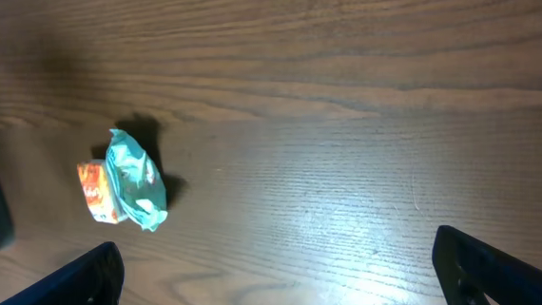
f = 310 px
**Which is nearer to us in this shot, pixel (x=445, y=104) or pixel (x=269, y=249)?**
Pixel (x=445, y=104).

**What distance separates pixel (x=52, y=191) from pixel (x=269, y=249)? I need it in mm.**
337 mm.

**At what distance from the camera does pixel (x=119, y=274) appear? I need it in mm.**
95 mm.

**Depth ordering question: pixel (x=370, y=92) in front of pixel (x=52, y=191) relative to the camera? True or false?**
True.

